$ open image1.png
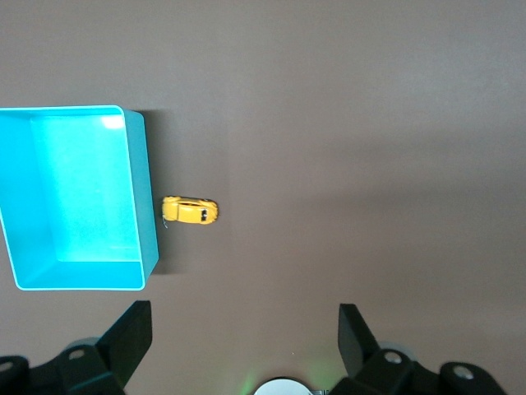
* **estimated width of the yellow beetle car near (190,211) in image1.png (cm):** 5
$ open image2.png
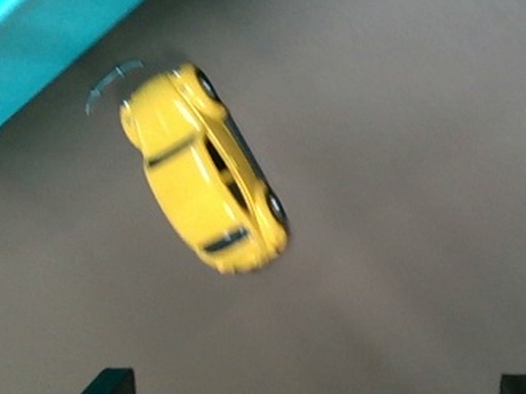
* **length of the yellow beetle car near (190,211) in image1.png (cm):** 11
